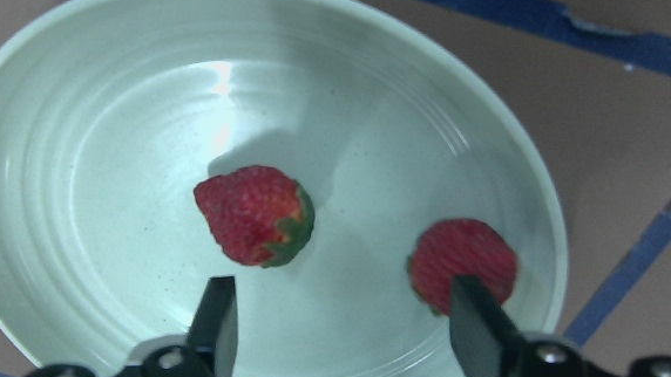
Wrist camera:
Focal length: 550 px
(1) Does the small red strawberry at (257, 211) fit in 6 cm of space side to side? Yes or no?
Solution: yes
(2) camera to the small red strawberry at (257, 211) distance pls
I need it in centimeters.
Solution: 16.0 cm
